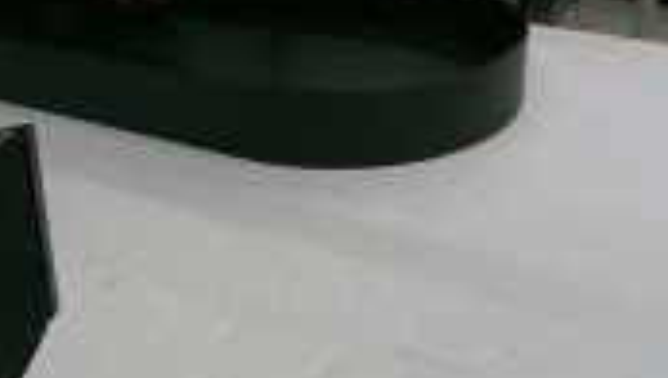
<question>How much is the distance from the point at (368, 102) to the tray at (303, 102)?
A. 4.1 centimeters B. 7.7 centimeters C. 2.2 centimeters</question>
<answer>C.</answer>
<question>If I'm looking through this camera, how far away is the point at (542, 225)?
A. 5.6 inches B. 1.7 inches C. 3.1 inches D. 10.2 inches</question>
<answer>D.</answer>
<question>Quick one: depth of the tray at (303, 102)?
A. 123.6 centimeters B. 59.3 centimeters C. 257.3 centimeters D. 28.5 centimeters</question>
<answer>D.</answer>
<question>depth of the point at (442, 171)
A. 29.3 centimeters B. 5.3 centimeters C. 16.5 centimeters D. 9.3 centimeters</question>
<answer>A.</answer>
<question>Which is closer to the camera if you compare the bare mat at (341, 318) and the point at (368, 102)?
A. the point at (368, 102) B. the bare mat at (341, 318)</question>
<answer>B.</answer>
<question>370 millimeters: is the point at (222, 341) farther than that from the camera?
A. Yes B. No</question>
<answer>B.</answer>
